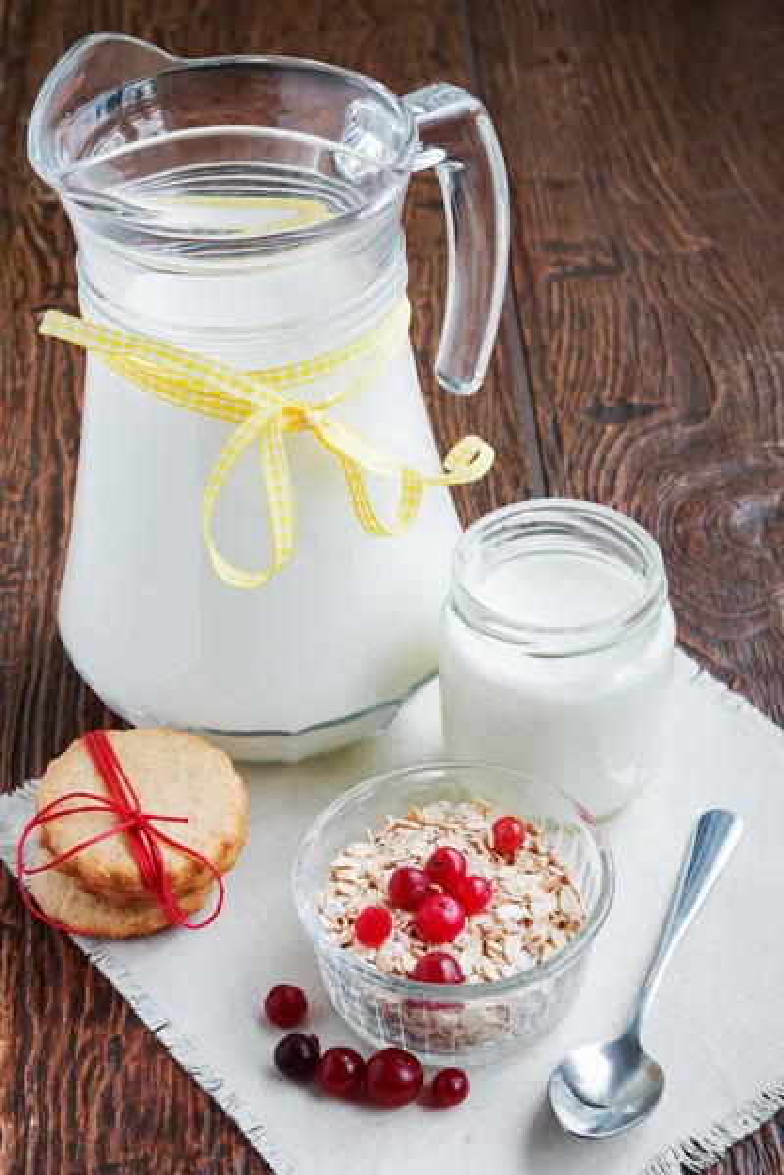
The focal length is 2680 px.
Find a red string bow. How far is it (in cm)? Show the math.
Location: (128, 825)
Edge pixels: (61, 796), (216, 917)
Apparent size = √((216 − 61)² + (917 − 796)²) = 197 px
True size ≈ 6.0 cm
Depth = focal length × true size / apparent size = 2680 × 6.0 / 197 = 81.6 cm
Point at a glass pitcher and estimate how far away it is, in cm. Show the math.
Location: (277, 329)
Edge pixels: (253, 59), (265, 758)
Apparent size = √((265 − 253)² + (758 − 59)²) = 699 px
True size ≈ 21.7 cm
Depth = focal length × true size / apparent size = 2680 × 21.7 / 699 = 83.2 cm
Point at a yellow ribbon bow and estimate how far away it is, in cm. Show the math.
Location: (273, 423)
Edge pixels: (42, 329), (477, 478)
Apparent size = √((477 − 42)² + (478 − 329)²) = 460 px
True size ≈ 13.7 cm
Depth = focal length × true size / apparent size = 2680 × 13.7 / 460 = 79.8 cm
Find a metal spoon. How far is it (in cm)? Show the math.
Location: (622, 1060)
Edge pixels: (583, 1134), (728, 813)
Apparent size = √((728 − 583)² + (1134 − 813)²) = 352 px
True size ≈ 10.2 cm
Depth = focal length × true size / apparent size = 2680 × 10.2 / 352 = 77.7 cm
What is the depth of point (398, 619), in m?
0.859
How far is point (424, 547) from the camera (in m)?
0.864
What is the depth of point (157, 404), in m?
0.808
